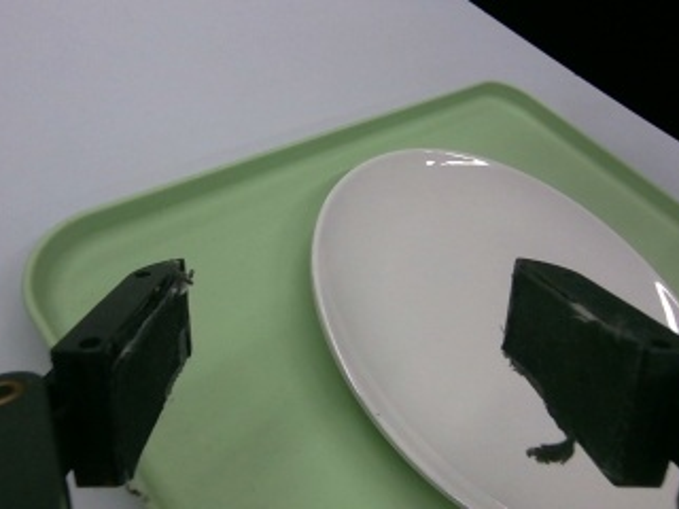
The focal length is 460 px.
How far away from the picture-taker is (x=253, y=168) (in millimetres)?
247

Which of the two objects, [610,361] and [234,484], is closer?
[610,361]

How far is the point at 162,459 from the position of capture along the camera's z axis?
0.488ft

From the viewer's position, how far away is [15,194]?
0.190m

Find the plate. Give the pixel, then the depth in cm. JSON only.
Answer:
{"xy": [455, 308], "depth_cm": 24.6}

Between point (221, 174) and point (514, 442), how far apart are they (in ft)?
0.609

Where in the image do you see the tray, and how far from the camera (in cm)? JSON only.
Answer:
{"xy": [245, 255], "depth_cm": 21.5}

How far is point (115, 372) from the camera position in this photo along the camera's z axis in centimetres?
6.4

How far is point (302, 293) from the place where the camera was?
215mm

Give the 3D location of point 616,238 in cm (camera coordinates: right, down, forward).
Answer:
(18.9, -1.1, 32.5)

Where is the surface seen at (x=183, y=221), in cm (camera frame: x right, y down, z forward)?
(-7.3, -1.5, 21.2)

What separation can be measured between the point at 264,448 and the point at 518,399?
12.5 cm

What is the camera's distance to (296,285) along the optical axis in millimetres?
216

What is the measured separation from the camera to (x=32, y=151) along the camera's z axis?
207 mm

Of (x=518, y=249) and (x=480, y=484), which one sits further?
(x=518, y=249)

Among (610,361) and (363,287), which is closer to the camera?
(610,361)

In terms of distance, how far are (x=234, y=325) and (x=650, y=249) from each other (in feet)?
1.046

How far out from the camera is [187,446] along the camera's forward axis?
0.154 metres

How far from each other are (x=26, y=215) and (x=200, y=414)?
113 millimetres
